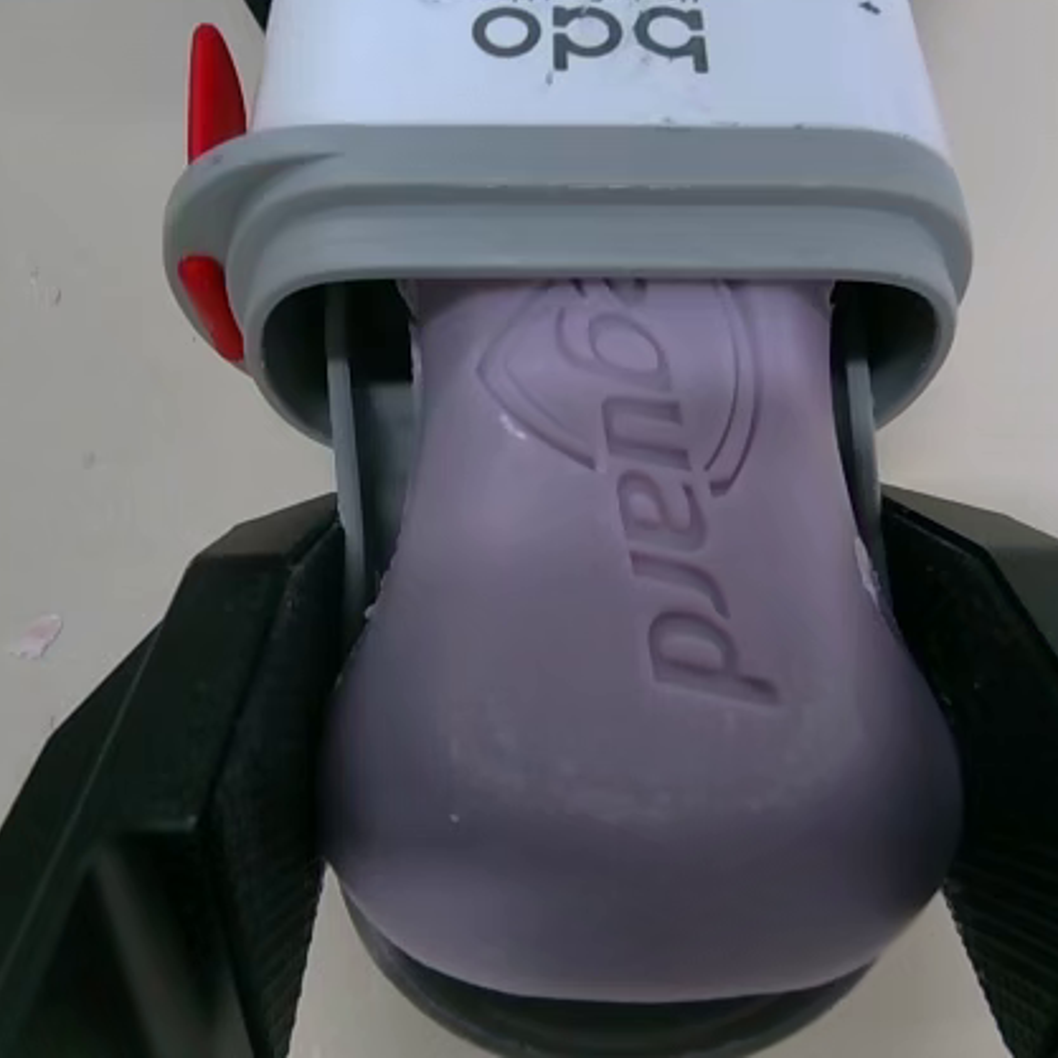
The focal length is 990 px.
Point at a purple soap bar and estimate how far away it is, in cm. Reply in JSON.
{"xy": [640, 767], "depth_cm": 6.8}
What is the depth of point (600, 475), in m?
0.075
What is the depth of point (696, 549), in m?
0.073
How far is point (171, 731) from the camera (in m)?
0.063
